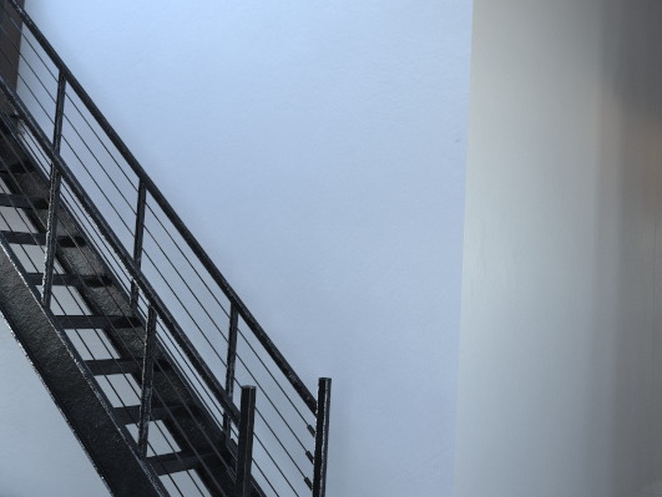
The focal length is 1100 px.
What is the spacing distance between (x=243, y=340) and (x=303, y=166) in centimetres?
84

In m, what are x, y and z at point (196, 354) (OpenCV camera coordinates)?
(-0.50, 0.39, 4.18)

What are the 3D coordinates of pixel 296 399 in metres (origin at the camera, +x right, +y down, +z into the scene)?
(-0.15, 0.66, 4.94)

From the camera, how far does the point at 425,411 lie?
464 centimetres

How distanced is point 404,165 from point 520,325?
1035mm

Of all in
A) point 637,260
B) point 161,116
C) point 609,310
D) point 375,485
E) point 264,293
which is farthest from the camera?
point 637,260

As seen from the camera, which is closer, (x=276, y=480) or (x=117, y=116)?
(x=276, y=480)

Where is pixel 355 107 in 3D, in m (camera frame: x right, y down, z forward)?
(0.11, -0.62, 4.86)

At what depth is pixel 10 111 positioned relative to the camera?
19.2 ft

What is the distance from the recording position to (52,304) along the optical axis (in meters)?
5.66

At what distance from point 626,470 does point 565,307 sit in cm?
166

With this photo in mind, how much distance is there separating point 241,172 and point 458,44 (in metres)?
1.20

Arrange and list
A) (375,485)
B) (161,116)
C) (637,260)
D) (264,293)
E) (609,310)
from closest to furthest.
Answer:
(375,485)
(264,293)
(161,116)
(609,310)
(637,260)

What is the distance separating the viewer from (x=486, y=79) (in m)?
4.77

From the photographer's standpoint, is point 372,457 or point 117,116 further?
point 117,116

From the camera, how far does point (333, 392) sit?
15.9 feet

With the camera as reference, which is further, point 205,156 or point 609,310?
point 609,310

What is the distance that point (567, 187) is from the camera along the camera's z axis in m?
5.82

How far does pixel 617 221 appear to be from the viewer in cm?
671

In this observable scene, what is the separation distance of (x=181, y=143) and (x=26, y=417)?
5.34 ft

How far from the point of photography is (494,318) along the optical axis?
492cm

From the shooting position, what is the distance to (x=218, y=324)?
5.16 meters

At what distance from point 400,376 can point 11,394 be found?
221 cm
